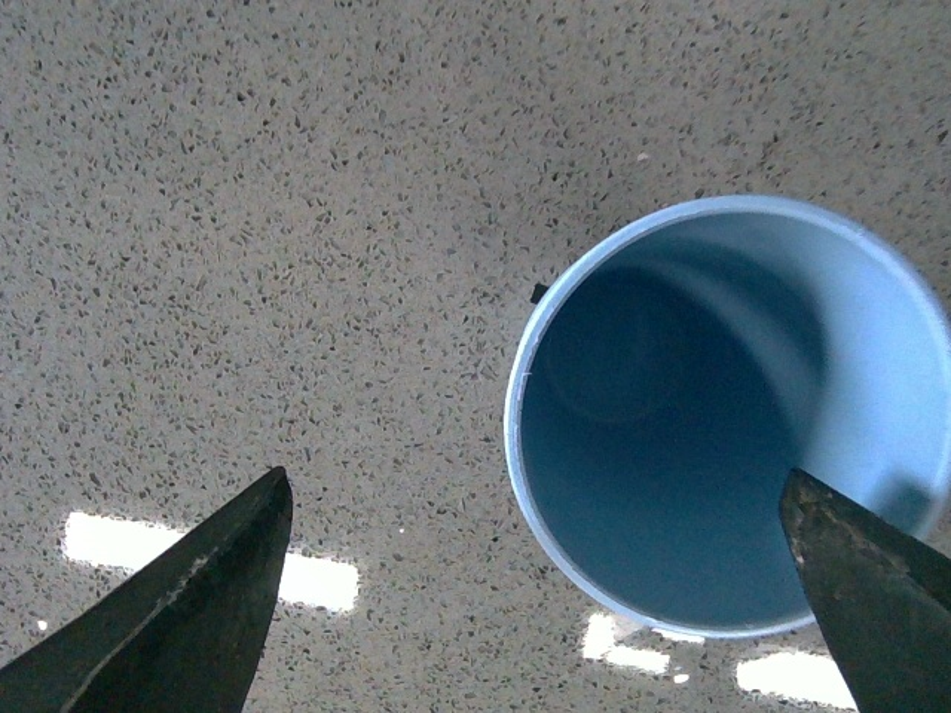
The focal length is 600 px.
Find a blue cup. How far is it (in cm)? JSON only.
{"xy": [740, 340], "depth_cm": 17.1}
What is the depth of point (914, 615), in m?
0.07
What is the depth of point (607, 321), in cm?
20.4
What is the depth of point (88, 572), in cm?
22.4
